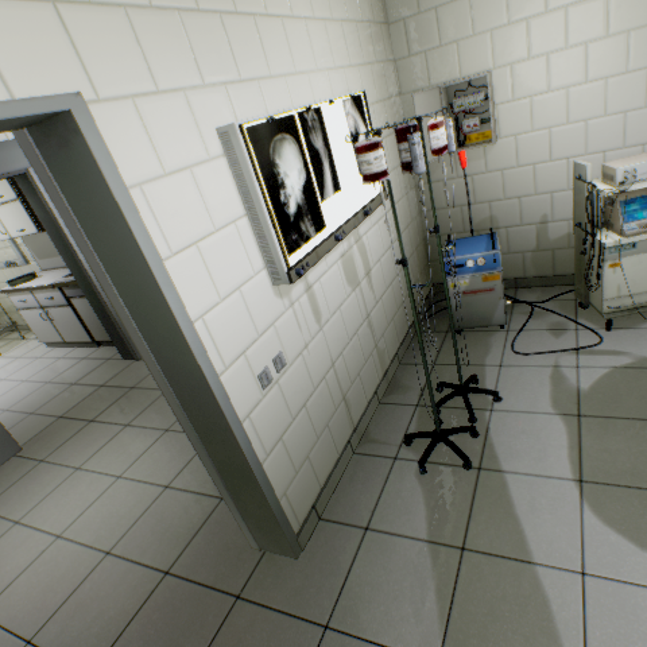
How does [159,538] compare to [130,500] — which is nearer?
[159,538]

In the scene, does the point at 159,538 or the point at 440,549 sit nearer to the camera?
the point at 440,549

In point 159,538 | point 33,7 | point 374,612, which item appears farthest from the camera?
point 159,538

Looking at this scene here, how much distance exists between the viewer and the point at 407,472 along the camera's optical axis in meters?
2.46

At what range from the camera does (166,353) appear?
1.72m

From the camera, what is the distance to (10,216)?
5386mm

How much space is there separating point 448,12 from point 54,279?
5.14 meters

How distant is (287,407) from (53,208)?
11.7ft

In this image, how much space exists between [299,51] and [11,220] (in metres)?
4.69

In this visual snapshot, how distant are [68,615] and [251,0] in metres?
3.16

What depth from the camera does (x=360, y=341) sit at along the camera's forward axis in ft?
9.52

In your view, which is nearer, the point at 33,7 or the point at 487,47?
the point at 33,7

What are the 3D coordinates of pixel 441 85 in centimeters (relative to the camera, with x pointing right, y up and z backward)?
(93, 184, -339)

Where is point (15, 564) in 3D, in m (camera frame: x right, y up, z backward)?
(-1.90, -1.50, -2.75)

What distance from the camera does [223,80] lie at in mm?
1851

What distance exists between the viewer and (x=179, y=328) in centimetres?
160

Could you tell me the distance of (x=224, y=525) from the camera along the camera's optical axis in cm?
252

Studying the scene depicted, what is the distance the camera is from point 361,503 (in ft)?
7.74

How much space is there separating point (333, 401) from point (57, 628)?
6.02ft

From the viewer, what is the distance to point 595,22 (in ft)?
9.59

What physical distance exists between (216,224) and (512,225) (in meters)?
2.97

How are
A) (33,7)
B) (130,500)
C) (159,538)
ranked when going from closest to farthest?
(33,7), (159,538), (130,500)

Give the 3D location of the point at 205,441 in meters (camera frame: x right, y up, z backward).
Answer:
(-0.52, -0.53, -1.94)
